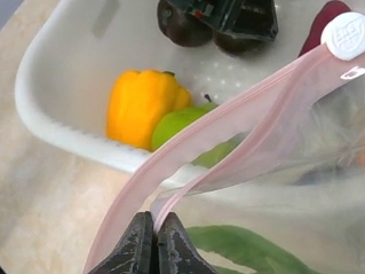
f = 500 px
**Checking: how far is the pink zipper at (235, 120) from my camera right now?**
Approximately 17.1 cm.

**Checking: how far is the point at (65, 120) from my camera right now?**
Approximately 42.8 cm.

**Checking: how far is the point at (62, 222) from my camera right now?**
Approximately 52.0 cm.

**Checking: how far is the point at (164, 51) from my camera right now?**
Approximately 55.9 cm.

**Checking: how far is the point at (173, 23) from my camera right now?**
Approximately 51.7 cm.

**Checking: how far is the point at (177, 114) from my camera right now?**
Approximately 44.3 cm.

